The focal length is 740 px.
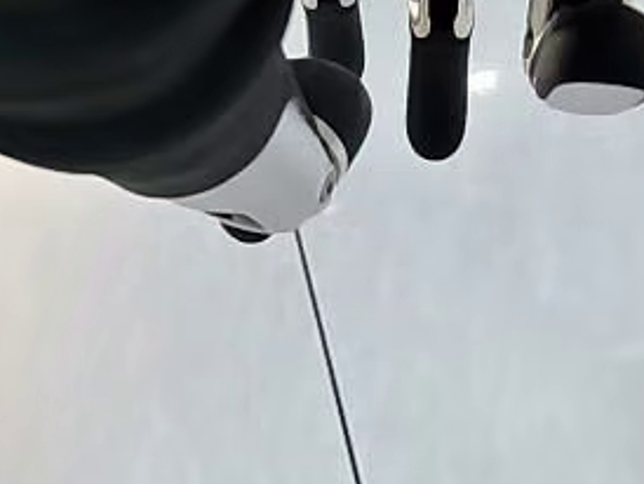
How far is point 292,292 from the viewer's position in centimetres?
58.9

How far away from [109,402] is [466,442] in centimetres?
41.6

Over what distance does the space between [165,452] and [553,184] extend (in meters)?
0.411

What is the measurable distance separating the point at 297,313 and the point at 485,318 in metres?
0.171

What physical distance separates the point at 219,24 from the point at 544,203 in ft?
1.345

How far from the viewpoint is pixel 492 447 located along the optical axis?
435mm

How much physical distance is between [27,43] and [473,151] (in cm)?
46.1

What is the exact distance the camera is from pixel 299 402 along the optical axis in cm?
55.7

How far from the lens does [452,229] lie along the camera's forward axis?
19.37 inches

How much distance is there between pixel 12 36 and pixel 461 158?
1.525 ft

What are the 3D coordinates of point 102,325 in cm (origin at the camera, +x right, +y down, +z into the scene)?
(-22.5, 8.6, 78.8)

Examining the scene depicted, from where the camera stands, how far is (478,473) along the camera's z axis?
438 mm

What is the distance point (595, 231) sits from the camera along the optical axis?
1.375 feet

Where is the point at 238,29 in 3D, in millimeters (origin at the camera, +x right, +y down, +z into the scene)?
(-7, -19, 67)

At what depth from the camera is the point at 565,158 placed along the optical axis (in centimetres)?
44.4

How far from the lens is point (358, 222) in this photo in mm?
559

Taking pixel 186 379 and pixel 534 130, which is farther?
pixel 186 379

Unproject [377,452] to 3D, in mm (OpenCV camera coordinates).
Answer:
(38, 141, 497)

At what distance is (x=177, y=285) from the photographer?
70.2 cm
